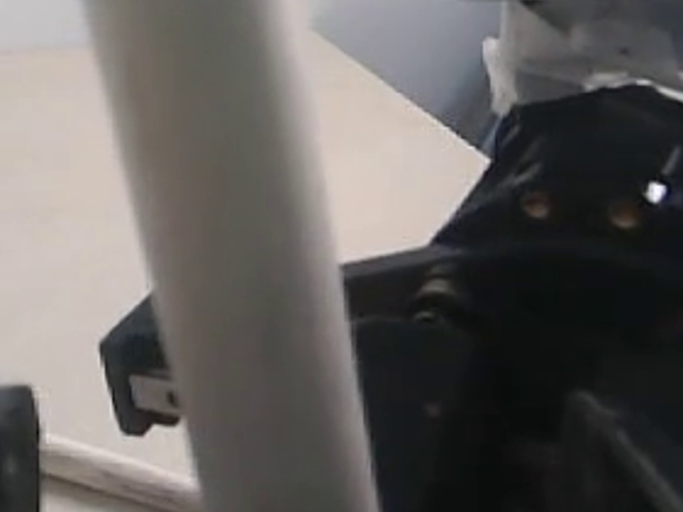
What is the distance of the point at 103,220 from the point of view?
0.644 meters

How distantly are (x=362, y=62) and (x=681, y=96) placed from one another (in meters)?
0.999

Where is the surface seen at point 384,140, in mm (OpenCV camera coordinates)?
(33, -90, 930)

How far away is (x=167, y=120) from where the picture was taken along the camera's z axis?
0.273 ft

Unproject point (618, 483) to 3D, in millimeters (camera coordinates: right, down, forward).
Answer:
(23, 19, 103)

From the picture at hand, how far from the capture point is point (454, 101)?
56.51 inches

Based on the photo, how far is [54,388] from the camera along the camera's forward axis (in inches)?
20.30

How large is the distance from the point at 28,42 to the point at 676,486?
71.9 centimetres

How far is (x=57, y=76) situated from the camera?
0.761m

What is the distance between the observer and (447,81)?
1.381 m

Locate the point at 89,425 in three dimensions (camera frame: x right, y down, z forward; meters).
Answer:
(-0.106, 0.071, 0.508)

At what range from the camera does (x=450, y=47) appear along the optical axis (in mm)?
1323

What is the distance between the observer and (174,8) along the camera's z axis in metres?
0.079

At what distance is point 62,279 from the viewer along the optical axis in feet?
1.912
